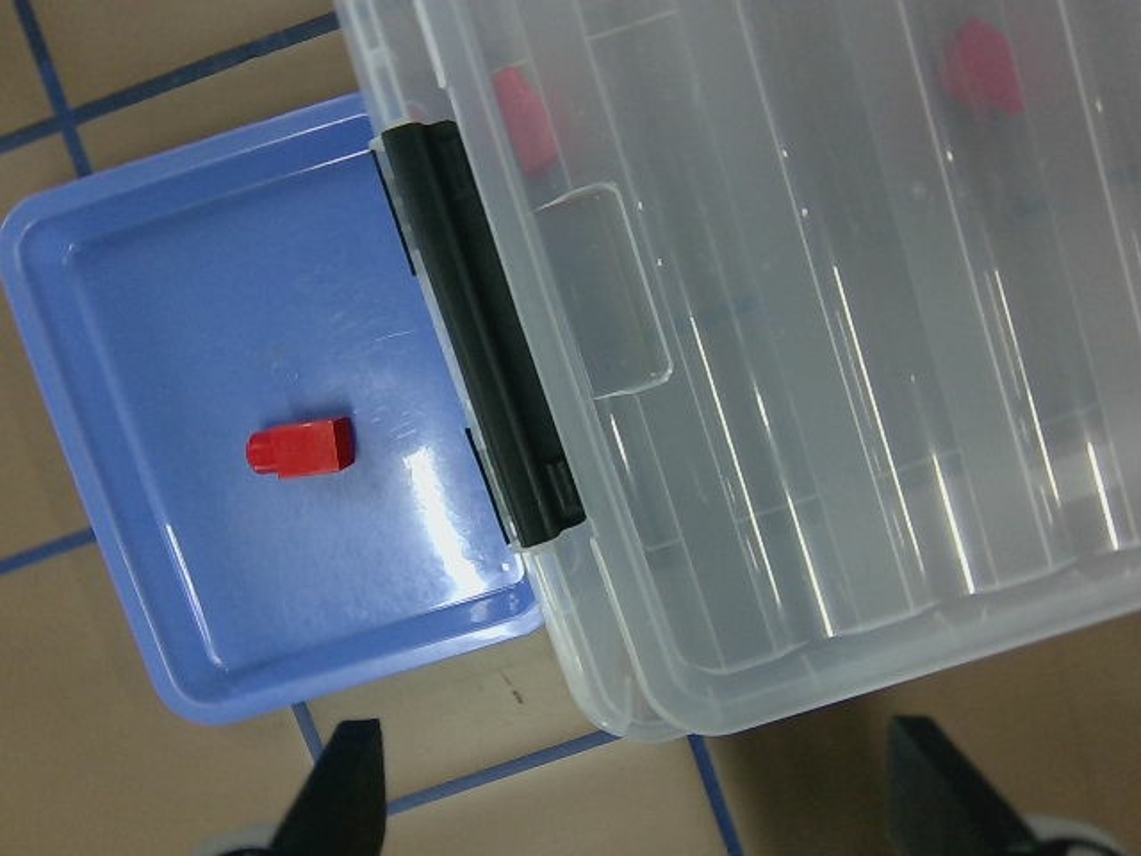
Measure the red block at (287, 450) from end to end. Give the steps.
Real size ≈ 6.2 cm
Opposite edges: (246, 456), (352, 443)
Size in pixels = √((352 − 246)² + (456 − 443)²) = 107 px
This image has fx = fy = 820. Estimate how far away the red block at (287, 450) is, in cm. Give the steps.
Distance = focal length × real size / size in pixels = 820 × 6.2 / 107 = 47.5 cm
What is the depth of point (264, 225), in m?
0.502
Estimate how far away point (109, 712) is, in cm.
54.0
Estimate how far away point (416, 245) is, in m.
0.340
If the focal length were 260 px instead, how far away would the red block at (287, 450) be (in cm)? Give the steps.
Distance = focal length × real size / size in pixels = 260 × 6.2 / 107 = 15.1 cm
